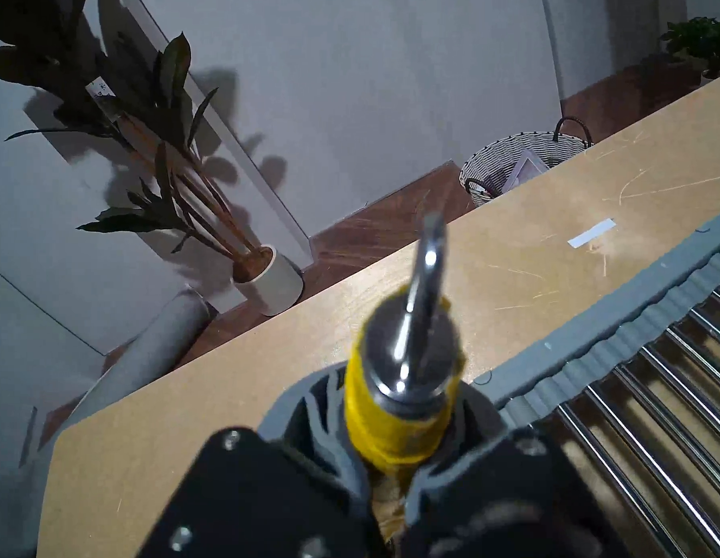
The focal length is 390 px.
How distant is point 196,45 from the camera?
1.30 meters

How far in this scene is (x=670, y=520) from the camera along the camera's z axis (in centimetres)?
17.3

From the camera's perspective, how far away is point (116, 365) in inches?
63.81

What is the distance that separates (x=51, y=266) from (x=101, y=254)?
258 millimetres

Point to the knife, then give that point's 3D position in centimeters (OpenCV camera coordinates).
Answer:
[398, 409], at (0.7, 2.4, 7.3)

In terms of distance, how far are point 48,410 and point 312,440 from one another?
267.6 centimetres

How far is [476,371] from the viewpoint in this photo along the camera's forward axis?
29.0 cm

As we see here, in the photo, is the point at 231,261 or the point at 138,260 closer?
the point at 231,261

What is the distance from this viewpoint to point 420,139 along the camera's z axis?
1710 millimetres

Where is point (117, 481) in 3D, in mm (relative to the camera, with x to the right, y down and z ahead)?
(-251, 210, 380)

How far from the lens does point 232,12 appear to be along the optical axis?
1.26m

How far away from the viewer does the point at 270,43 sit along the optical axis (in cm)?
134.9

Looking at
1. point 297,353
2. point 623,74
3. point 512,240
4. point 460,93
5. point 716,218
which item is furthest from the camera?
point 623,74

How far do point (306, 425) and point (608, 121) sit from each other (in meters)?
1.91

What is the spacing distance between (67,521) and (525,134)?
51.66 inches

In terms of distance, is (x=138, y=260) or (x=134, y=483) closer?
(x=134, y=483)

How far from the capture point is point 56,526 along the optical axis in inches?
14.77

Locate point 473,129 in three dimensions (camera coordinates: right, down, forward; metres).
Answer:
(0.469, -0.624, 1.553)
